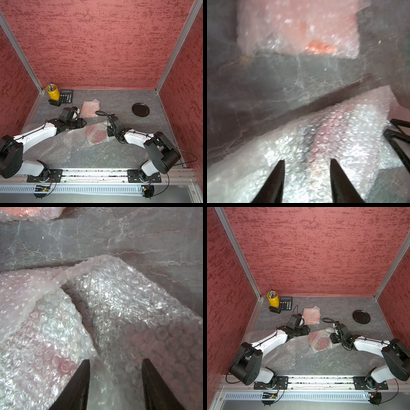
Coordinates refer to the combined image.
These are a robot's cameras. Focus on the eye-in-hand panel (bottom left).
how far is the orange plate at (20, 208) in front of gripper along the direction its pointing
[inches]

4.4

How far must the arm move sideways so the gripper is aligned with the orange plate at (20, 208), in inches?

4.4 to the left

Need the vertical delta between the gripper's pointing axis and the orange plate at (20, 208) in gripper coordinates. [inches]

4.2 up

